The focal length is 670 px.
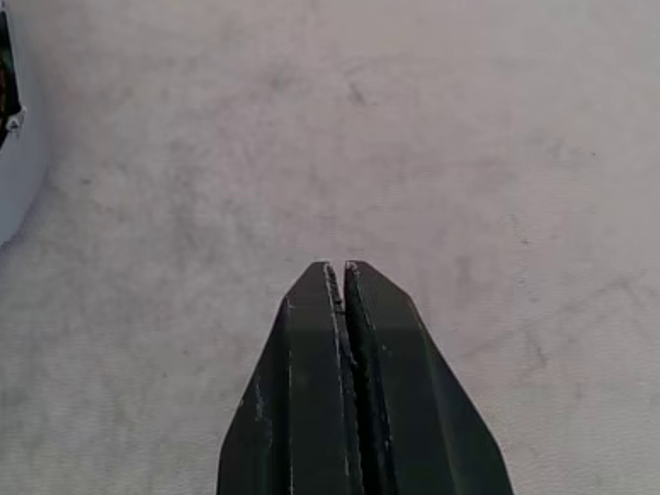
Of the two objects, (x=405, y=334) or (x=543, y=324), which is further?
(x=543, y=324)

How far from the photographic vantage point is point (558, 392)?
0.534ft

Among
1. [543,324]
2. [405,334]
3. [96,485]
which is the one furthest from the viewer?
[543,324]

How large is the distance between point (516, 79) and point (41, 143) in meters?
0.129

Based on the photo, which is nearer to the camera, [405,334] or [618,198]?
[405,334]

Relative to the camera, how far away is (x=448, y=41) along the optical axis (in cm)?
19.2

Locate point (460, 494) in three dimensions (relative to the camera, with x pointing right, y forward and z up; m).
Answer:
(0.012, 0.066, -0.023)

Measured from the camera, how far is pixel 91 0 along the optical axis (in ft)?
0.590

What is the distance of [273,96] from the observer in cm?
17.8

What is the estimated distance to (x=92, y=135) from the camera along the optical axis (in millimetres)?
167

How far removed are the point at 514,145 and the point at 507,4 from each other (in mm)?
47

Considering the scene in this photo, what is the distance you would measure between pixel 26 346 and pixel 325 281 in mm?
83

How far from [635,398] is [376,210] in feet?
0.239

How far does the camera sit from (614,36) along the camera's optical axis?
200 mm

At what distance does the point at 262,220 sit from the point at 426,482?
0.352 feet

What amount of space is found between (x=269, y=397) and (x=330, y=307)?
0.017m

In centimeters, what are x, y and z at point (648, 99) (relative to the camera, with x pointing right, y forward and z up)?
(8.9, 19.4, 4.2)

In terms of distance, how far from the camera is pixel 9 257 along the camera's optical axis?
15.1 centimetres

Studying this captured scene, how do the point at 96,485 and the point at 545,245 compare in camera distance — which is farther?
the point at 545,245

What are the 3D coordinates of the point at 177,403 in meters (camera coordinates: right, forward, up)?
(-0.033, 0.146, -0.034)

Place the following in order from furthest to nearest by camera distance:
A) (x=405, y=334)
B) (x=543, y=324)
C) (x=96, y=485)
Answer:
(x=543, y=324)
(x=96, y=485)
(x=405, y=334)

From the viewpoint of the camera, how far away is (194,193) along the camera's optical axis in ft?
0.543

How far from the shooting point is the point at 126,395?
14.4 centimetres
